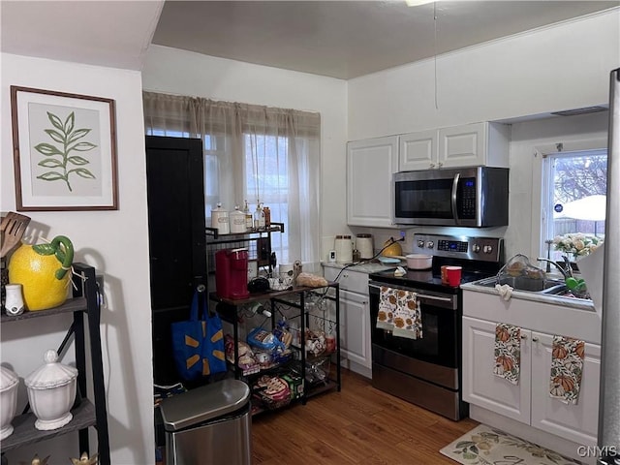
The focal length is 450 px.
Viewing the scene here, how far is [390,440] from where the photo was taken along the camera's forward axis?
2.73 meters

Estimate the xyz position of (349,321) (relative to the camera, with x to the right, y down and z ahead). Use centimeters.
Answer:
(32, 73, 368)

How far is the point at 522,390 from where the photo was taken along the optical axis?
2.63m

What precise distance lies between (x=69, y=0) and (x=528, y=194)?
2.95 m

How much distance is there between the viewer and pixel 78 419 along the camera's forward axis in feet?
4.64

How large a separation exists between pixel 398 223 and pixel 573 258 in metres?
1.26

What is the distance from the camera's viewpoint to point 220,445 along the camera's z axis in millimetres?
2068

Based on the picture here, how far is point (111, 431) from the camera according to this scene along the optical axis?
179cm

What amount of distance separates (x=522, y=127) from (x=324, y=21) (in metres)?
1.59

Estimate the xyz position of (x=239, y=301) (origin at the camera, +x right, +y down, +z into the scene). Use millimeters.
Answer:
(-444, 437, 2832)

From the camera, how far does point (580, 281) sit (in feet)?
8.58

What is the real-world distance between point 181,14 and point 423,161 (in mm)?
1958

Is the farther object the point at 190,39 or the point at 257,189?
the point at 257,189

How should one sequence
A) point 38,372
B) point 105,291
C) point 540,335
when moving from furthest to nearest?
1. point 540,335
2. point 105,291
3. point 38,372

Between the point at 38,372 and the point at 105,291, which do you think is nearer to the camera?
the point at 38,372

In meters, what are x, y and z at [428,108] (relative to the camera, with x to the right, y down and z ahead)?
(0.91, -0.94, 3.43)

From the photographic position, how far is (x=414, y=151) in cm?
349

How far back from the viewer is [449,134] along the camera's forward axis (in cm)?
324

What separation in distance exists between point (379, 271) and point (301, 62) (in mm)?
1724

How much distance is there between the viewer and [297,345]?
351 centimetres

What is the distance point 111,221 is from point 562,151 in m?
2.78

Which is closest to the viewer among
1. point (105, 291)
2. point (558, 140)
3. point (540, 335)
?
point (105, 291)

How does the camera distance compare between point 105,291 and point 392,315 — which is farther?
point 392,315
